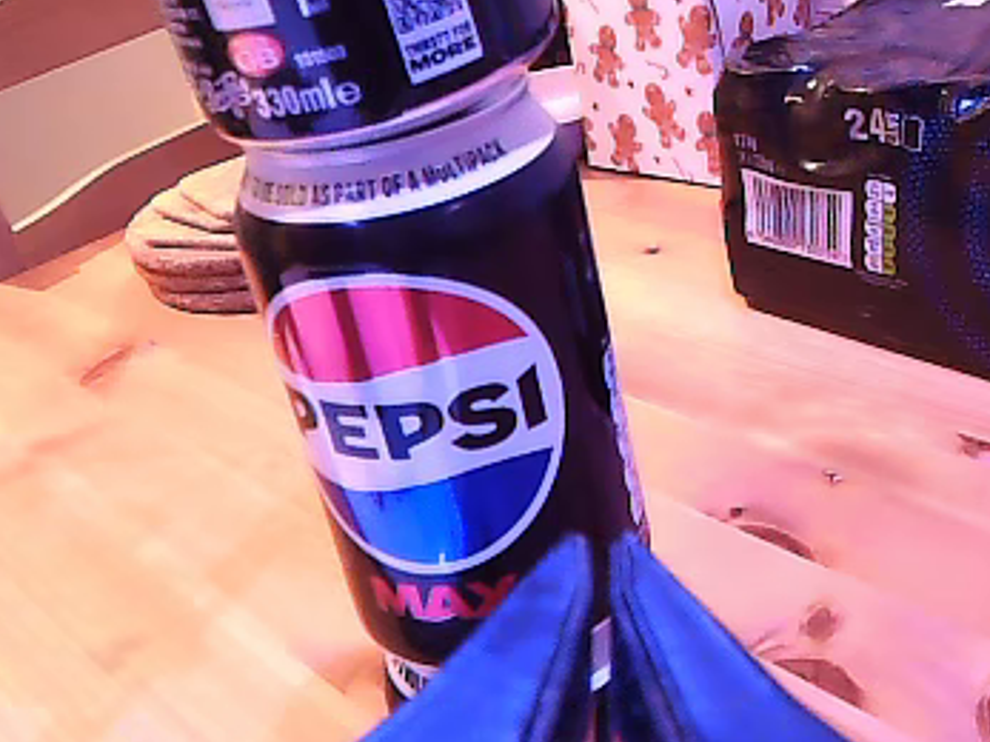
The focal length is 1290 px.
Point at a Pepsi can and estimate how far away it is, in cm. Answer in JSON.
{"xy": [423, 269], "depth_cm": 21.6}
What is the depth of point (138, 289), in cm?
79.8
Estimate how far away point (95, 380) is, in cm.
69.1
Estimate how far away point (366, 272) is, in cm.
21.7
